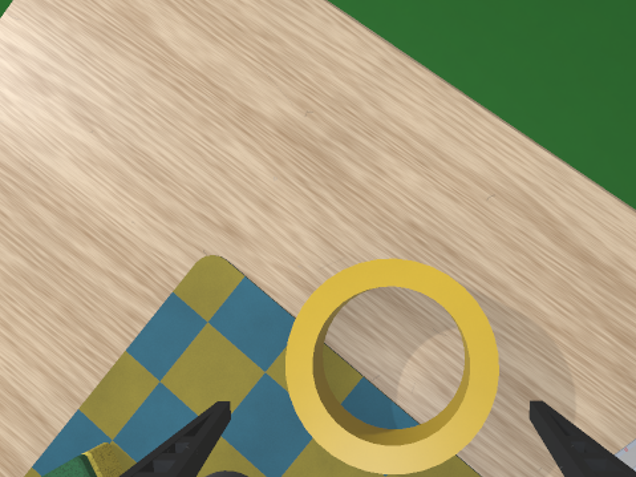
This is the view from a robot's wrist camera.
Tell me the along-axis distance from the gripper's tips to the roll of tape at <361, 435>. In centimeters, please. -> 6.9
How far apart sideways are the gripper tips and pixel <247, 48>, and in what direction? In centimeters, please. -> 7.5 to the left
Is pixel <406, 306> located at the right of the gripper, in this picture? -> yes
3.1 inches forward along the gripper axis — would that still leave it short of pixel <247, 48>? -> yes
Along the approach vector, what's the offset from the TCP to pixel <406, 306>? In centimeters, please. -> 10.1
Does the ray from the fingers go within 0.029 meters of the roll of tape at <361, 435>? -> no
